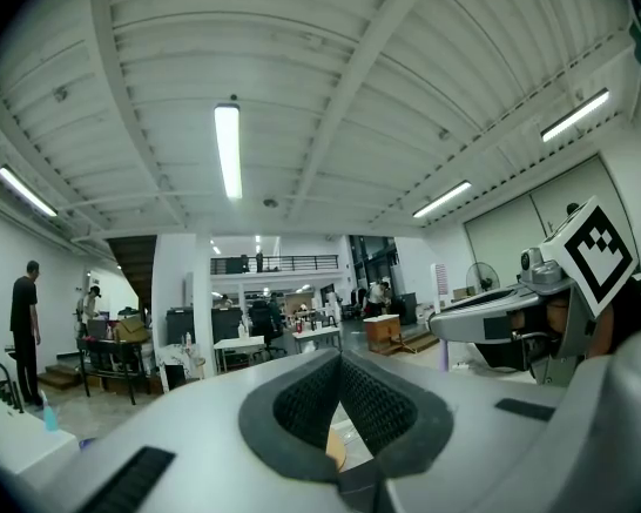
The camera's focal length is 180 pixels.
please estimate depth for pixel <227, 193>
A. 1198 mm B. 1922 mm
B. 1922 mm
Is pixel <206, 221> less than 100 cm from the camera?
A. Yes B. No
B. No
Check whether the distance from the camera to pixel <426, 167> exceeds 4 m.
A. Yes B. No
B. No
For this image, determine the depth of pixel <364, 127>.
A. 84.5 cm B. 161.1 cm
B. 161.1 cm
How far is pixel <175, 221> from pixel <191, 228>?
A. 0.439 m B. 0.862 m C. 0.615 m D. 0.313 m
D. 0.313 m
